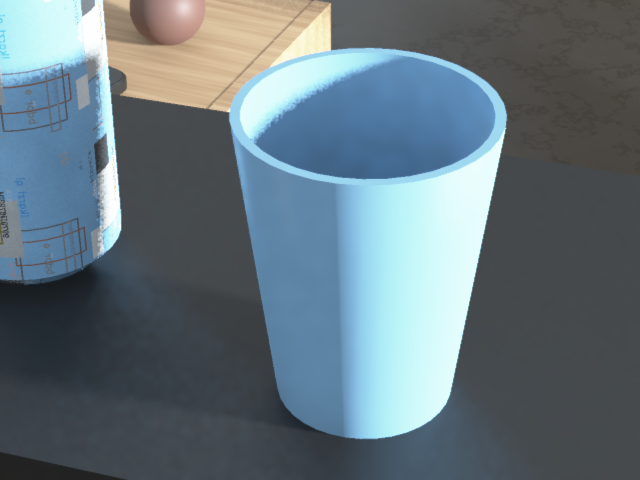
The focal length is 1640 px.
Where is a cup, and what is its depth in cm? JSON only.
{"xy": [366, 243], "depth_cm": 43.0}
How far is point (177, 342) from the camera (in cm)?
51.7
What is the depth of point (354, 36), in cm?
366.4
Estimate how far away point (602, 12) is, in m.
3.76
